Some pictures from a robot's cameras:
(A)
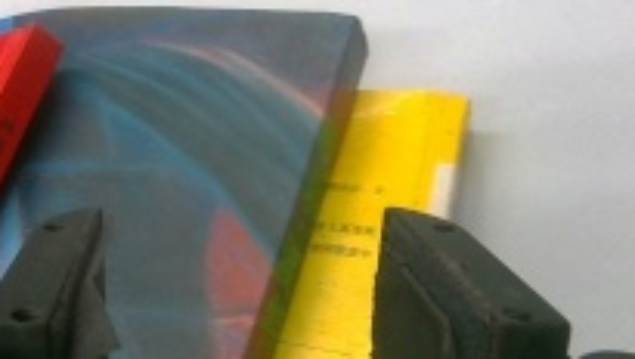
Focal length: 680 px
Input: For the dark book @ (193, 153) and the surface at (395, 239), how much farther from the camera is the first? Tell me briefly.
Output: The gap is 2.7 inches.
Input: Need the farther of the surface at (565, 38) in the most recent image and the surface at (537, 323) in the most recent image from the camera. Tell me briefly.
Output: The surface at (565, 38) in the most recent image is the farther one.
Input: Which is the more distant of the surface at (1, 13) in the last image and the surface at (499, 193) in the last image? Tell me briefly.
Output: That's the surface at (1, 13) in the last image.
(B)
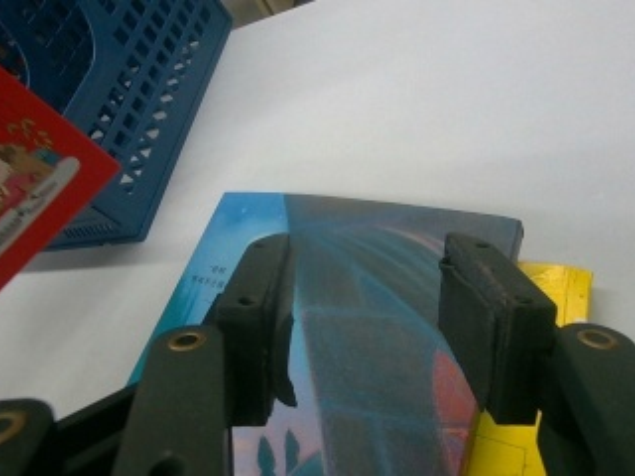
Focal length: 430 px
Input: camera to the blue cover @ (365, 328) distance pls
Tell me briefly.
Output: Estimated at 6.8 inches.
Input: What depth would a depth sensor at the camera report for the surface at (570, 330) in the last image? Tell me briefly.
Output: Around 2.7 inches.
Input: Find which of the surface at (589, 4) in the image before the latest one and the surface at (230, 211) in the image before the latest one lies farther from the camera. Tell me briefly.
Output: I think the surface at (589, 4) in the image before the latest one.
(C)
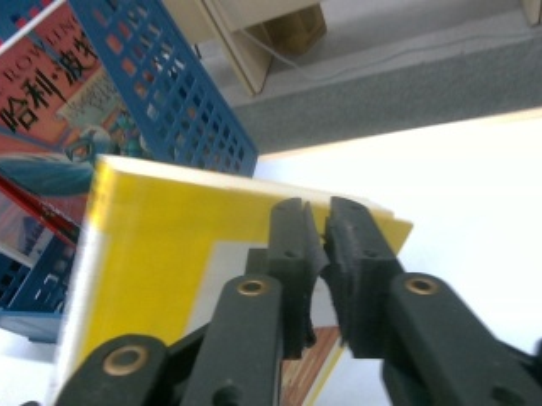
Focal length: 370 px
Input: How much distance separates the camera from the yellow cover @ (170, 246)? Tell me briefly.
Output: The yellow cover @ (170, 246) sits about 4.8 inches away.
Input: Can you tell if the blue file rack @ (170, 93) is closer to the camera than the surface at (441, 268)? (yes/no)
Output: No
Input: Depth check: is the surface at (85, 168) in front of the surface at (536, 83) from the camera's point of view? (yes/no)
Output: Yes
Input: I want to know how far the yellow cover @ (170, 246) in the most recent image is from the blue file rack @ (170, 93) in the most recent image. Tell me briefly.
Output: I get 9.8 inches.
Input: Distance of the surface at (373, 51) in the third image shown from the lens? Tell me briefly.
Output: Somewhere near 65.5 inches.
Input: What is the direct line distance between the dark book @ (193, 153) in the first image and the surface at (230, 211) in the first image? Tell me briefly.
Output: Just about 0.8 inches.
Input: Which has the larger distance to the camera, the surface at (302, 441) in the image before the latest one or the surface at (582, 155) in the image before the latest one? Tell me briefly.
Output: the surface at (582, 155) in the image before the latest one
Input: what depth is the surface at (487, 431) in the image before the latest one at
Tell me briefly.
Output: Roughly 5.9 inches.
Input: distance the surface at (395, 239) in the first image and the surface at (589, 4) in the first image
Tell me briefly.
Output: Close to 5.3 inches.
